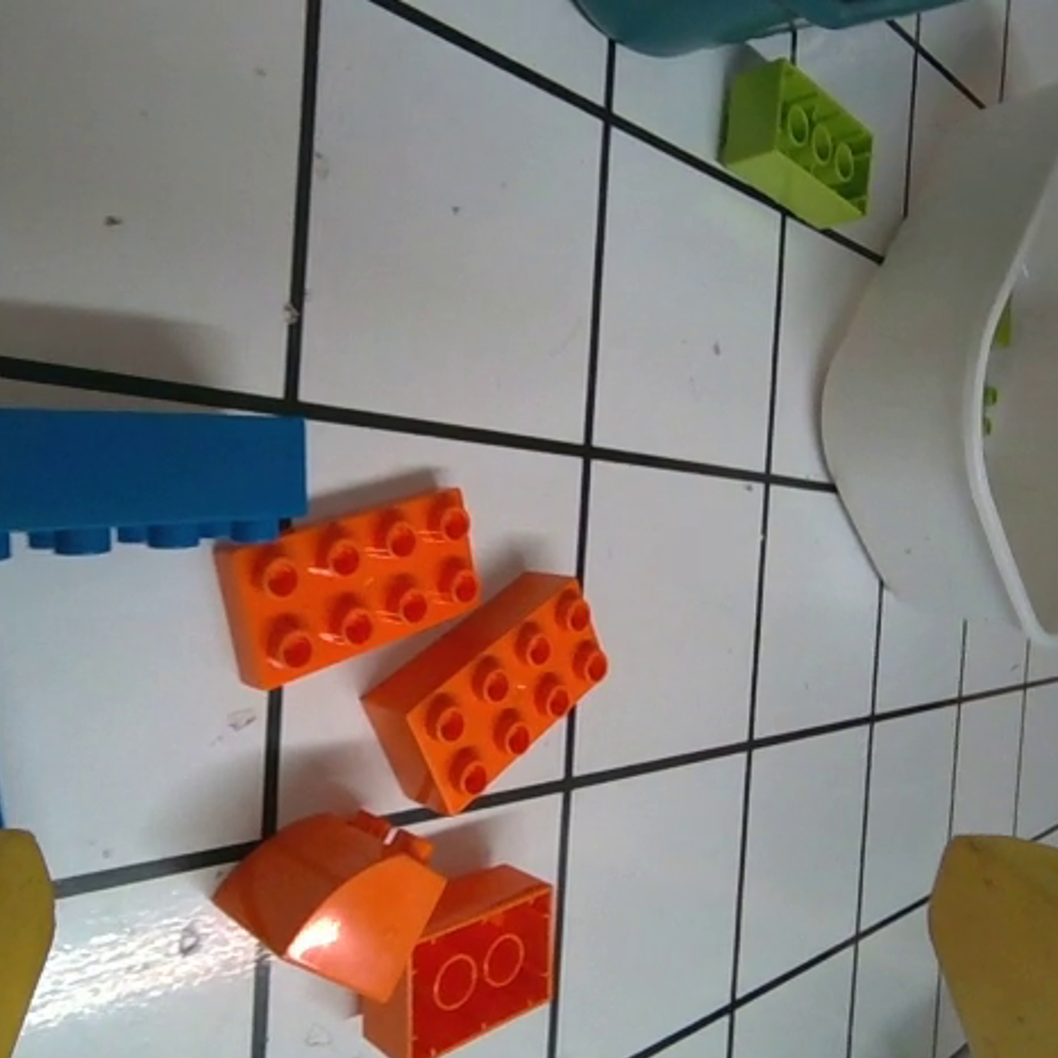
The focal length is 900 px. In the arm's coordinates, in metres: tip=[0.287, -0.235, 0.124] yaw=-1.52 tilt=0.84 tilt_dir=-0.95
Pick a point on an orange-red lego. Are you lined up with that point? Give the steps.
Orange-red lego: at (337, 895)
Where the gripper would land if lowered vertically: (93, 702)
Error right in the picture ≈ 0.037 m
Error up in the picture ≈ -0.039 m
Picture right, in the arm's axes = (cos(yaw), sin(yaw)) = (cos(-1.52), sin(-1.52)) = (0.051, -0.999)
Picture up, in the arm's axes = (-sin(yaw), cos(yaw)) = (0.999, 0.051)
Move = error right · picture right + error up · picture up = 0.037 · (0.051, -0.999) + (-0.039) · (0.999, 0.051) = (-0.037, -0.039) m
Target = tip + move = (0.287, -0.235) + (-0.037, -0.039) = (0.250, -0.274) m
Length of the move = √((-0.037)² + (-0.039)²) = 0.054 m
Lined up (within 0.02 m)? 0.054 ≥ 0.02, so no
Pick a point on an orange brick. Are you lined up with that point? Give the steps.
Orange brick: at (353, 584)
Where the gripper would land if lowered vertically: (93, 702)
Error right in the picture ≈ 0.055 m
Error up in the picture ≈ 0.021 m
Picture right, in the arm's axes = (cos(yaw), sin(yaw)) = (cos(-1.52), sin(-1.52)) = (0.051, -0.999)
Picture up, in the arm's axes = (-sin(yaw), cos(yaw)) = (0.999, 0.051)
Move = error right · picture right + error up · picture up = 0.055 · (0.051, -0.999) + 0.021 · (0.999, 0.051) = (0.024, -0.054) m
Target = tip + move = (0.287, -0.235) + (0.024, -0.054) = (0.311, -0.289) m
Length of the move = √(0.024² + (-0.054)²) = 0.059 m
Lined up (within 0.02 m)? 0.059 ≥ 0.02, so no
